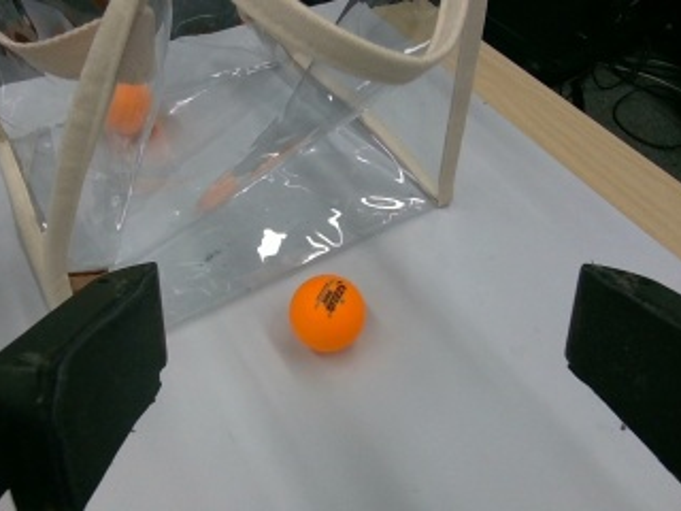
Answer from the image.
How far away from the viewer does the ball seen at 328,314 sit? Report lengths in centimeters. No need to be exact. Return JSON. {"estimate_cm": 23}
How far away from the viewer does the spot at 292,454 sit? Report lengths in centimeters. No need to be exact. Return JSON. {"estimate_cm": 22}
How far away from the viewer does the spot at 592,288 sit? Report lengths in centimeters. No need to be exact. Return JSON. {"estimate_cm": 9}
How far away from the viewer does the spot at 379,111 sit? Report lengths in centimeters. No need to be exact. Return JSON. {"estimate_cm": 37}
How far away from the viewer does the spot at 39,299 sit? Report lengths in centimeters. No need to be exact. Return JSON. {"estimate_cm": 26}
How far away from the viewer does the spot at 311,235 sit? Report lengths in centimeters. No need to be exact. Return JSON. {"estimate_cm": 30}
